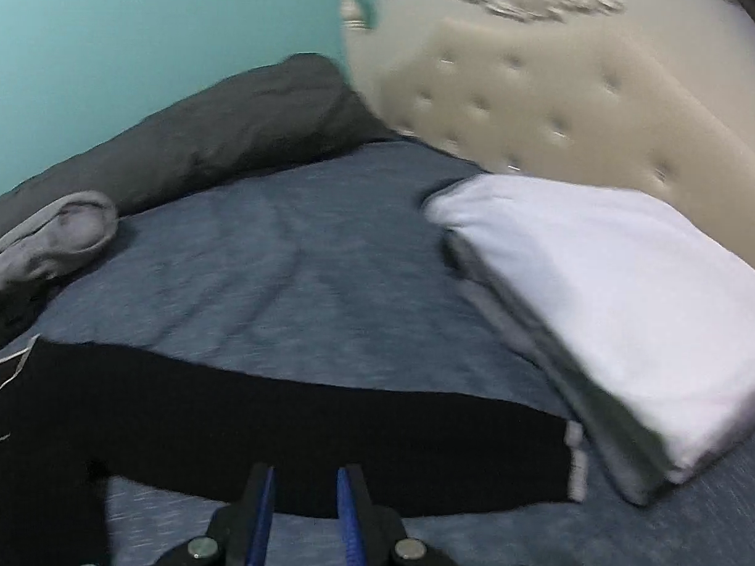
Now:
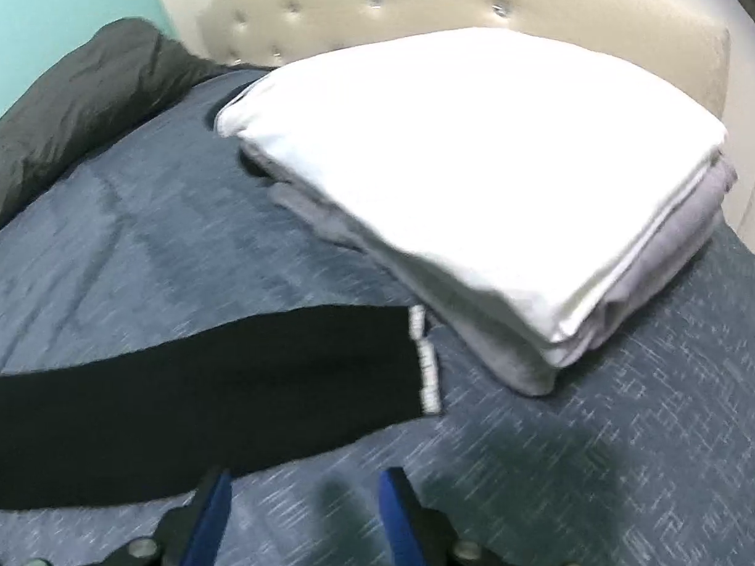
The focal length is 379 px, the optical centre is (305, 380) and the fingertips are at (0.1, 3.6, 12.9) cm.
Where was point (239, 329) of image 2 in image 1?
[437, 401]
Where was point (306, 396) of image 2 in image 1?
[486, 468]
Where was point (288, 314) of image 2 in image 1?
[480, 401]
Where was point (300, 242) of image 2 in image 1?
[486, 341]
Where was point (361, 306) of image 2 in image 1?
[538, 411]
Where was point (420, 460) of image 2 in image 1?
[557, 532]
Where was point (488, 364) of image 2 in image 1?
[614, 475]
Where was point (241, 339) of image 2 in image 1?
[439, 408]
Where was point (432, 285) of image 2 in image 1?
[597, 410]
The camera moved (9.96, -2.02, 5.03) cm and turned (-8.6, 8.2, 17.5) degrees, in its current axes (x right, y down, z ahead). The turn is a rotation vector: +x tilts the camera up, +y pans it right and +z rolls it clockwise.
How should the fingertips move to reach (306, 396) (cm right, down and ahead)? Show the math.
In image 1: (486, 468)
Lens distortion: too large to triangulate
Estimated depth ≈ 21.1 cm
Right of the camera = (x - centre x) · depth / focal length = (306 - 305) · 21.1 / 379 = 0.1 cm
Down from the camera = (y - centre y) · depth / focal length = (396 - 380) · 21.1 / 379 = 0.9 cm
From the fingertips = (right, down, depth) - fingertips = (0.1, 0.9, 21.1) - (0.1, 3.6, 12.9) = (0.0, -2.7, 8.2) cm
If I closed now, would that point be between the fingertips? no
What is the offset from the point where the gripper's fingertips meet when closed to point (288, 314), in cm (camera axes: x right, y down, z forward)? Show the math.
In image 1: (480, 401)
Lens distortion: too large to triangulate
Estimated depth ≈ 23.7 cm
Right of the camera = (x - centre x) · depth / focal length = (288 - 305) · 23.7 / 379 = -1.1 cm
Down from the camera = (y - centre y) · depth / focal length = (314 - 380) · 23.7 / 379 = -4.1 cm
From the fingertips = (right, down, depth) - fingertips = (-1.1, -4.1, 23.7) - (0.1, 3.6, 12.9) = (-1.2, -7.7, 10.8) cm
If I closed now, would that point be between the fingertips? no
